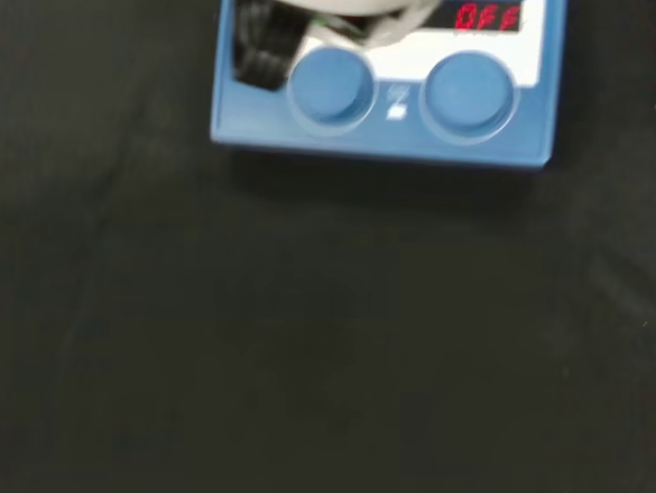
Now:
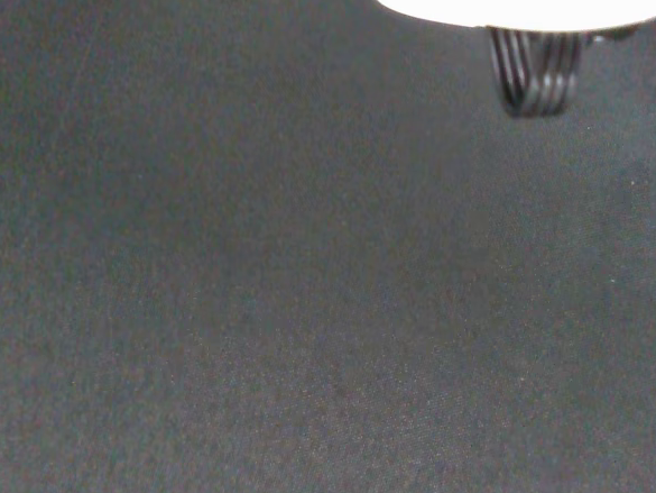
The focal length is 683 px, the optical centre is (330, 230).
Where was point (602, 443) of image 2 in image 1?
out of view
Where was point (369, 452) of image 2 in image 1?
out of view
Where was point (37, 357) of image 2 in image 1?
out of view
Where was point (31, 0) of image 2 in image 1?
[134, 333]
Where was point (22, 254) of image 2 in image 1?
out of view
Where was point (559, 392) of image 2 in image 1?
out of view
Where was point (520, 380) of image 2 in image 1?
out of view
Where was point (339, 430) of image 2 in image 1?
out of view
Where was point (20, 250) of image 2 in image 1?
out of view
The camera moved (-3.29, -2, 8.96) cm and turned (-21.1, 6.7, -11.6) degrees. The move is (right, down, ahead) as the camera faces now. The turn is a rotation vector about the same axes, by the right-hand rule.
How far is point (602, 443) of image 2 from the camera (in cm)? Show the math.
In image 1: out of view, so can't triangulate
Depth ≈ 21.3 cm
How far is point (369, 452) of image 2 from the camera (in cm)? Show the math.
In image 1: out of view, so can't triangulate
Depth ≈ 21.0 cm
